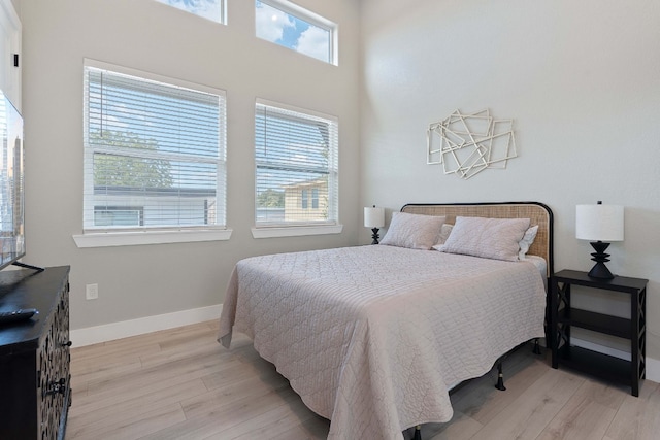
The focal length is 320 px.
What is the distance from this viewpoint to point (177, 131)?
296 cm

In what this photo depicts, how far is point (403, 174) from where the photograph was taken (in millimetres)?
3697

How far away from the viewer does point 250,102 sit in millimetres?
3322

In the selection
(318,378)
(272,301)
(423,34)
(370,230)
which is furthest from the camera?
(370,230)

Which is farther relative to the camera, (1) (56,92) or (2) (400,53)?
(2) (400,53)

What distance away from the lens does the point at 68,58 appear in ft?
7.95

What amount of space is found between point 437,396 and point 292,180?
2.84 m

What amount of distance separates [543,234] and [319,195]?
7.87ft

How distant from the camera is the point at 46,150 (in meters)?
2.37

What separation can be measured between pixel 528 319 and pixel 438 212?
141 cm

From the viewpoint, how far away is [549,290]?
7.70ft

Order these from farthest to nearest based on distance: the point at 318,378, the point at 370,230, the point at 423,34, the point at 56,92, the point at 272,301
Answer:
the point at 370,230
the point at 423,34
the point at 56,92
the point at 272,301
the point at 318,378

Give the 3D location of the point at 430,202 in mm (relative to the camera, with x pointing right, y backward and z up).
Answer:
(1078, -3414, 188)

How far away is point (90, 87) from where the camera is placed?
8.32ft

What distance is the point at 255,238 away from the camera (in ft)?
11.2

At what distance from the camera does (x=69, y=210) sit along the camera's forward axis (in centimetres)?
246

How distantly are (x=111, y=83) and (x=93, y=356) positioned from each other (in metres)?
2.14

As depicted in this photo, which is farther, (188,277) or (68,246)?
(188,277)

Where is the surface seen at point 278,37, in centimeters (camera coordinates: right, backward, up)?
(-58, -361, 207)

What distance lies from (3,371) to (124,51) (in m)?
2.74

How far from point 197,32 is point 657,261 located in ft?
13.2

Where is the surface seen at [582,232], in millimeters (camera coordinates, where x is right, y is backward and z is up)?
(1679, -2121, -82)

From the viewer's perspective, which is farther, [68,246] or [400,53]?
[400,53]
